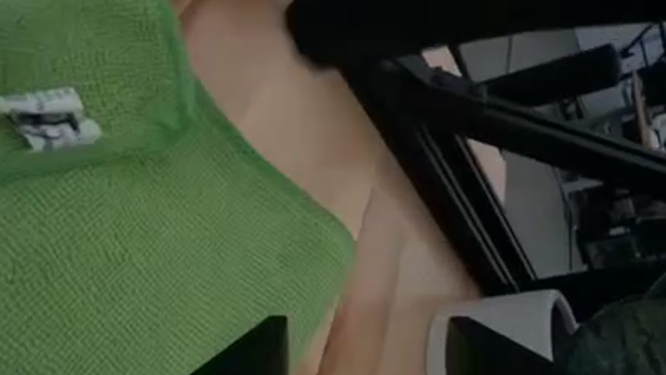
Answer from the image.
Q: Advance the TCP 7.5 cm along its approach direction: would it remain short of the green cloth @ (22,282)? Write 1 for yes and 0 for no.
A: 0
Q: Is the green cloth @ (22,282) to the gripper's left or to its right?
A: left
